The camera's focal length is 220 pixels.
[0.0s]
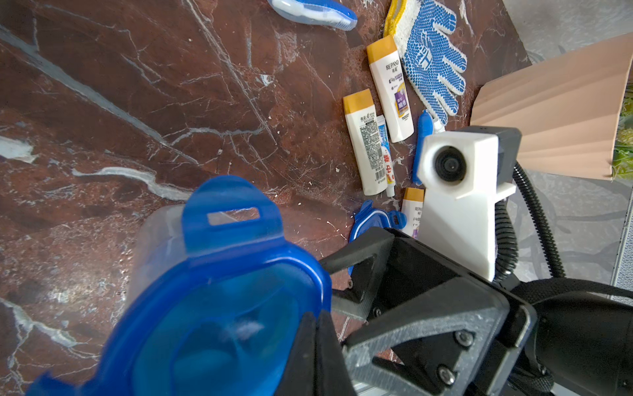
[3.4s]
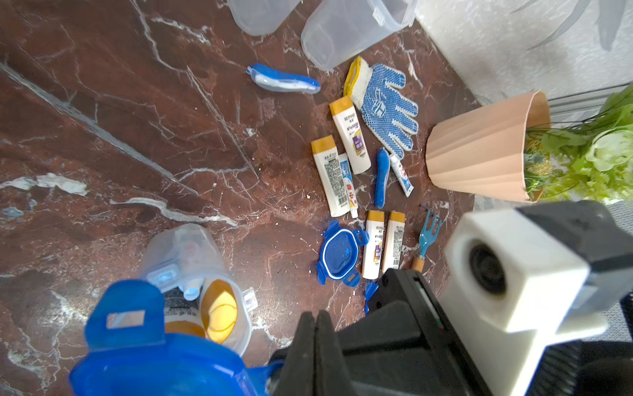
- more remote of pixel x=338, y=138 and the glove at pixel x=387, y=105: The glove at pixel x=387, y=105.
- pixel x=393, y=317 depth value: 12.3 cm.
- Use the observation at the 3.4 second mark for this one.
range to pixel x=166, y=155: 24.3 cm.
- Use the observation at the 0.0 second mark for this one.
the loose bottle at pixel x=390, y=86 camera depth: 27.7 cm.
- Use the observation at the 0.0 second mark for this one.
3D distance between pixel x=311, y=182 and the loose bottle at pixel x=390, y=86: 15.1 cm.
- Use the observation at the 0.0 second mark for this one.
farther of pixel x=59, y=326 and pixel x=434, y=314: Pixel x=59, y=326.
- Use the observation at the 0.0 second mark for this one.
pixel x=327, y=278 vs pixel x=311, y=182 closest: Pixel x=327, y=278.
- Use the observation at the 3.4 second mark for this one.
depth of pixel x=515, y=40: 52.2 cm.
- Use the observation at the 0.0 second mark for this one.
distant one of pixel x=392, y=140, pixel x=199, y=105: Pixel x=392, y=140.
